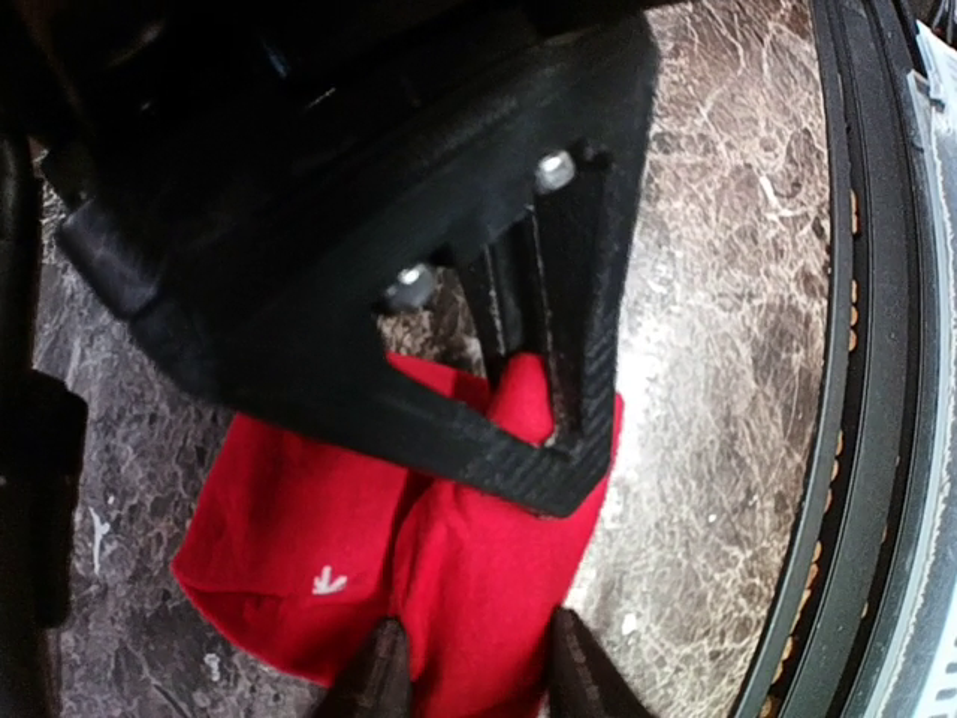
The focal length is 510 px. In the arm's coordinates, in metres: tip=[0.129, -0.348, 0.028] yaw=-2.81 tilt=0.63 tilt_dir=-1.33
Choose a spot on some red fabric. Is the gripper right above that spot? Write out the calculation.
Red fabric: pixel (301, 515)
Spot straight below the gripper: (477, 628)
Error right in the picture ≈ -0.035 m
Error up in the picture ≈ 0.022 m
Picture right, in the arm's axes = (cos(yaw), sin(yaw)) = (cos(-2.81), sin(-2.81)) = (-0.946, -0.326)
Picture up, in the arm's axes = (-sin(yaw), cos(yaw)) = (0.326, -0.946)
Move = error right × picture right + error up × picture up = -0.035 × (-0.946, -0.326) + 0.022 × (0.326, -0.946) = (0.040, -0.009) m
Goal = tip + move = (0.129, -0.348) + (0.040, -0.009) = (0.169, -0.357) m
Length of the move = √(0.040² + (-0.009)²) = 0.041 m
Lined up (within 0.02 m)? 0.041 ≥ 0.02, so no
